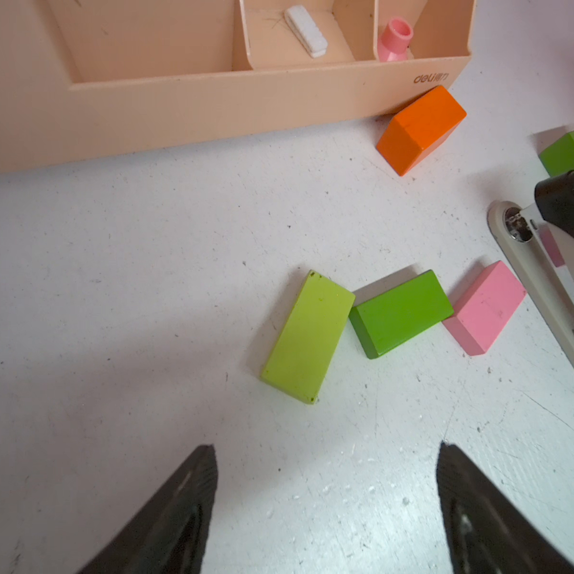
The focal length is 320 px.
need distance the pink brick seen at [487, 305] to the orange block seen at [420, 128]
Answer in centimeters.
Looks like 11.6 cm.
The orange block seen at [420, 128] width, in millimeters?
About 32 mm.
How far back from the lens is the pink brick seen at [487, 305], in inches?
It's about 8.0 in away.
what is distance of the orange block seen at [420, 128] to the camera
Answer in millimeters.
It's 212 mm away.
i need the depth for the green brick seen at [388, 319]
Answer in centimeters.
The green brick seen at [388, 319] sits about 17.9 cm away.
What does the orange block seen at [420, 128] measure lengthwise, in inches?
2.4 in, roughly.
